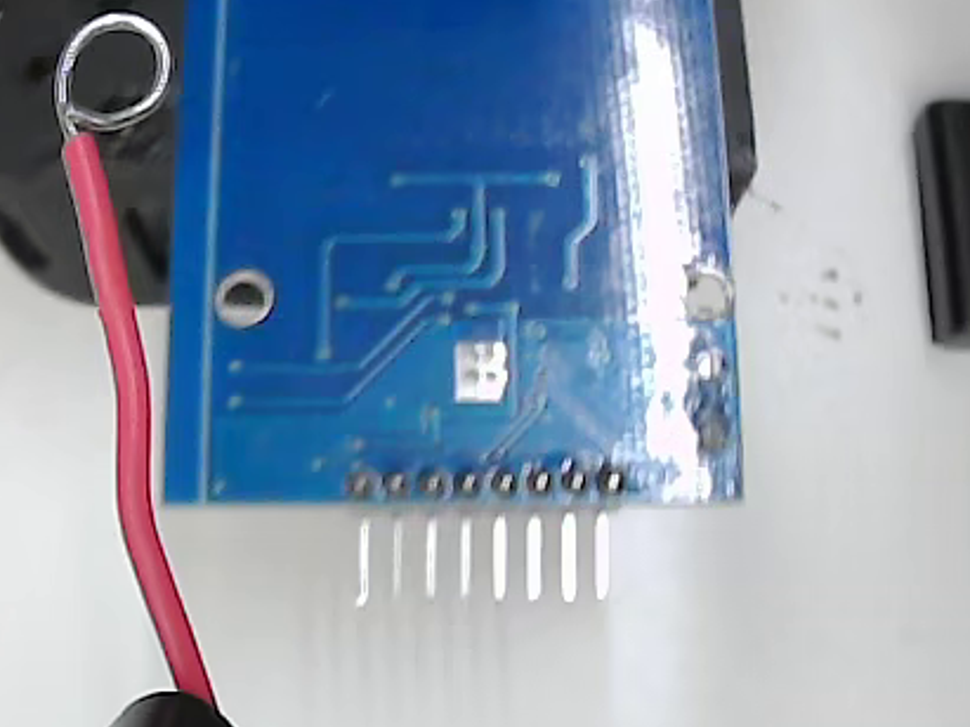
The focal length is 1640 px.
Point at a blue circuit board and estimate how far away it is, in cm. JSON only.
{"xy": [454, 206], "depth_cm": 25.0}
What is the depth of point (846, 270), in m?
0.331
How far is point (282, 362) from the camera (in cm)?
24.5
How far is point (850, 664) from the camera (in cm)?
31.2
